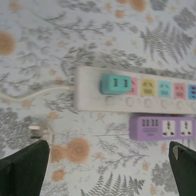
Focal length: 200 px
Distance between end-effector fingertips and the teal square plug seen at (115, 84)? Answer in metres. Straight-line range from the fingertips to the teal square plug seen at (115, 84): 0.180m.
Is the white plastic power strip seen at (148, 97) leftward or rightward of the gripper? To center on the white plastic power strip seen at (148, 97), the arm must translate right.
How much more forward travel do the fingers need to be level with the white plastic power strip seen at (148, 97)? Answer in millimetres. Along the tool axis, the white plastic power strip seen at (148, 97) sits beyond the tool tip by 207mm.
